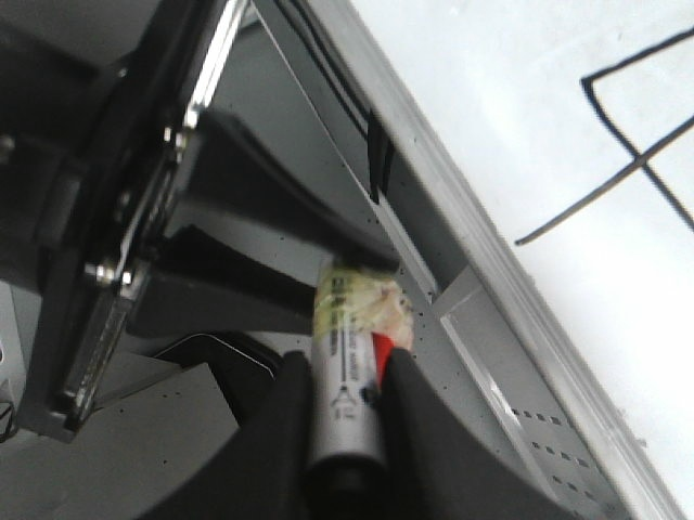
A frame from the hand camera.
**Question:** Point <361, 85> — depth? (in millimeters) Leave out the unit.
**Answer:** 272

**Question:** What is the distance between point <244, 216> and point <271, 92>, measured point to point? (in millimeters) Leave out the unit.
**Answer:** 1165

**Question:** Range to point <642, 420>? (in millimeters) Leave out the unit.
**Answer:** 216

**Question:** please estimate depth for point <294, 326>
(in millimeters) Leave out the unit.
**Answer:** 158

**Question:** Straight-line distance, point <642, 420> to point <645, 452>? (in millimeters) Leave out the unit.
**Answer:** 13

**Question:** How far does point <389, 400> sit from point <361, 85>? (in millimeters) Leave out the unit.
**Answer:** 207

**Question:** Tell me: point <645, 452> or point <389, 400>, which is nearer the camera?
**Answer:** point <389, 400>

